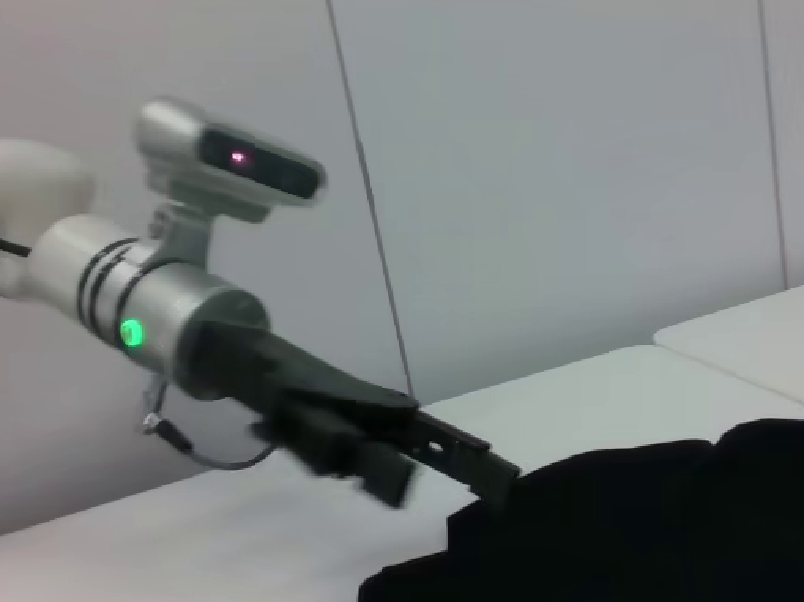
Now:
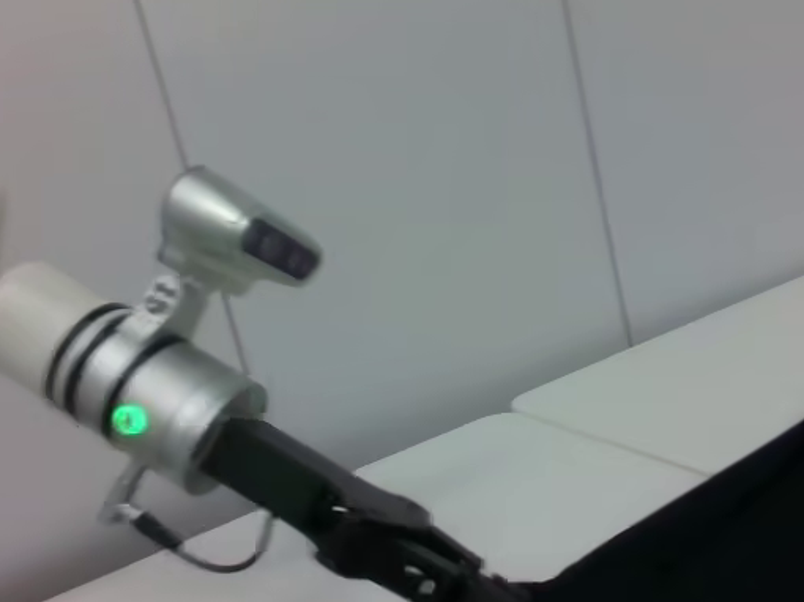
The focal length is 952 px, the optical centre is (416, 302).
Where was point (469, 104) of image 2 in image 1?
[641, 17]
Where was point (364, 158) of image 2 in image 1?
[525, 68]
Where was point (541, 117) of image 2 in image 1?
[718, 36]
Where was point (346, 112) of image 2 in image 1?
[510, 18]
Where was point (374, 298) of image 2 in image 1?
[519, 215]
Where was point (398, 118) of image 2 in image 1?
[564, 28]
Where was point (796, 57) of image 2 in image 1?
out of view
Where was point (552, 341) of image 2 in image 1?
[700, 276]
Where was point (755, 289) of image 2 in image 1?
out of view
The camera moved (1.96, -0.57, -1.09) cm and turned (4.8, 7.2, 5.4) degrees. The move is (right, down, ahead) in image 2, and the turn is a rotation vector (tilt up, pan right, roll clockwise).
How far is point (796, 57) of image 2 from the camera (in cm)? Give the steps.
In image 1: out of view, so can't triangulate
Depth ≈ 101.3 cm
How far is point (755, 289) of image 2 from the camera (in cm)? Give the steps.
In image 1: out of view, so can't triangulate
Depth ≈ 103.9 cm
